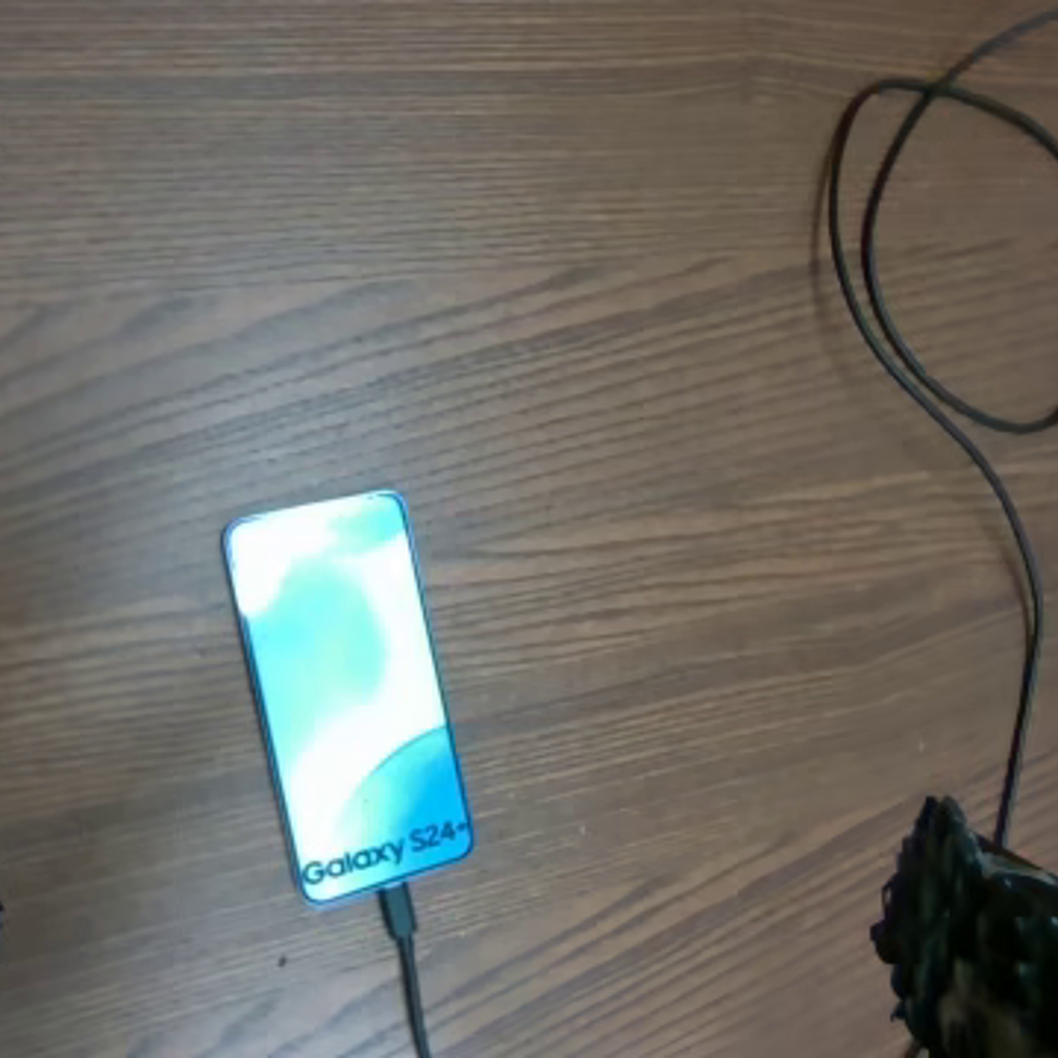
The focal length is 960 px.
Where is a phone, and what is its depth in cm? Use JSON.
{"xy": [321, 556], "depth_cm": 38.9}
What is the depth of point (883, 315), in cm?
50.0
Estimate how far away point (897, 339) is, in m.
0.50
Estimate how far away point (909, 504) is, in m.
0.50
